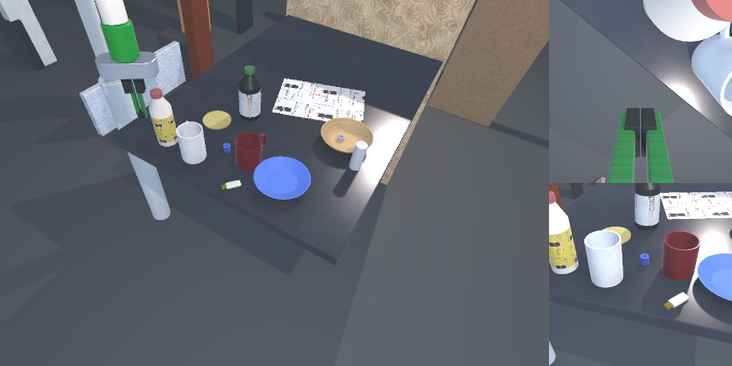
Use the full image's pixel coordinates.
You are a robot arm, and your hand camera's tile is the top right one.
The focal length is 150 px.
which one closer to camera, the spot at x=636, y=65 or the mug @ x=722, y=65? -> The mug @ x=722, y=65.
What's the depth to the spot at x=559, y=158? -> 149.5 centimeters.
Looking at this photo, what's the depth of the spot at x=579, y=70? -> 106.0 centimeters.
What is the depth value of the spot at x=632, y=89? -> 112.4 centimeters.
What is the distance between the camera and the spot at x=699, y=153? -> 144.6 centimeters.
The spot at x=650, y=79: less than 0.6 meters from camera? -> No.
